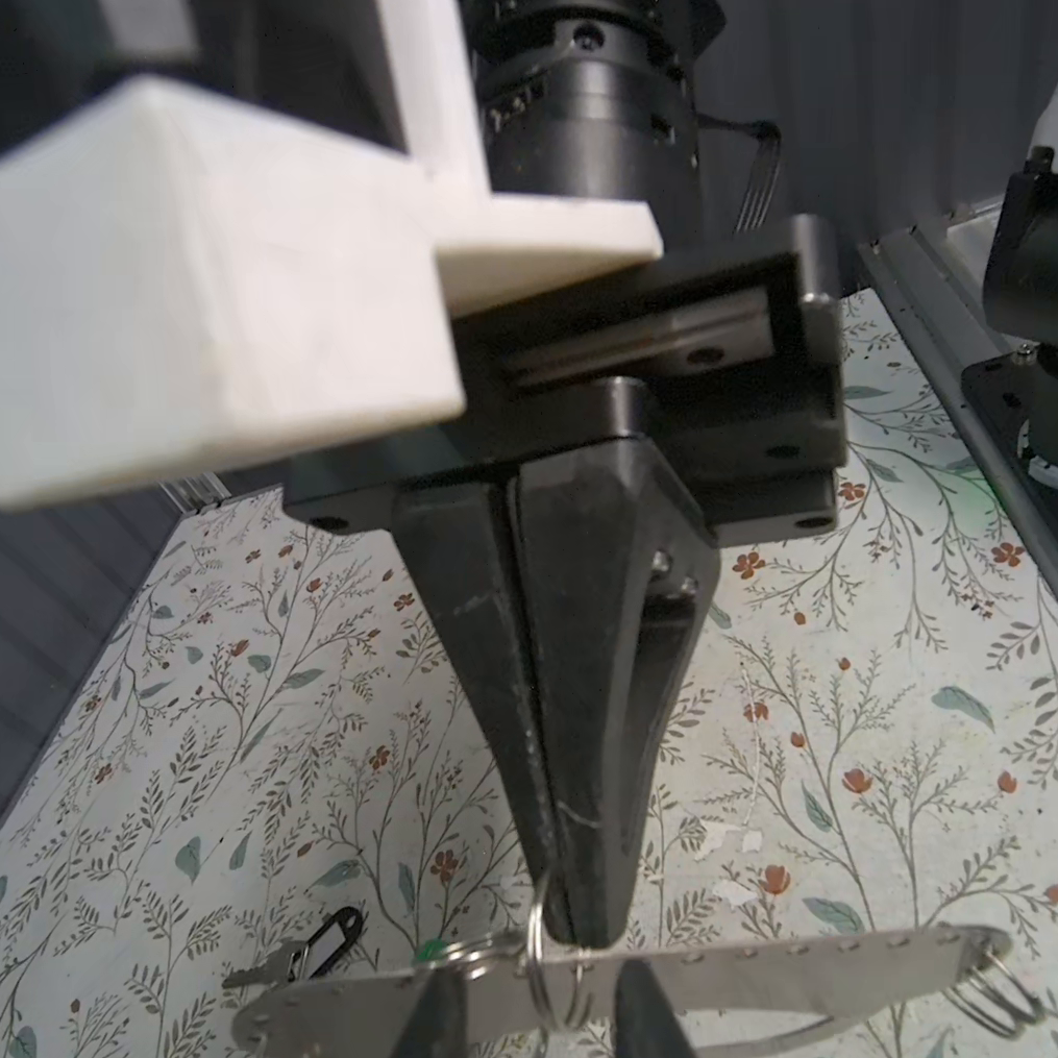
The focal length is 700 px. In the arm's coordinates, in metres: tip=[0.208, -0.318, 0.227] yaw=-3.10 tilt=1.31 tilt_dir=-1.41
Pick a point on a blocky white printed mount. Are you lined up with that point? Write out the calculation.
Blocky white printed mount: at (181, 290)
Where the gripper would land, going straight down: below the image
Error right in the image ≈ 0.014 m
Error up in the image ≈ 0.010 m
Image right, in the arm's axes = (cos(yaw), sin(yaw)) = (cos(-3.10), sin(-3.10)) = (-0.999, -0.042)
Image up, in the arm's axes = (-sin(yaw), cos(yaw)) = (0.042, -0.999)
Move = error right × image right + error up × image up = 0.014 × (-0.999, -0.042) + 0.010 × (0.042, -0.999) = (-0.014, -0.011) m
Goal = tip + move = (0.208, -0.318) + (-0.014, -0.011) = (0.194, -0.329) m
Length of the move = √((-0.014)² + (-0.011)²) = 0.018 m
Lined up (within 0.02 m)? 0.018 < 0.02, so yes
